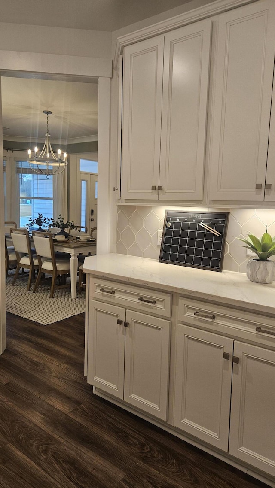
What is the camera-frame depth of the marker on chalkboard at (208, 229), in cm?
226.0
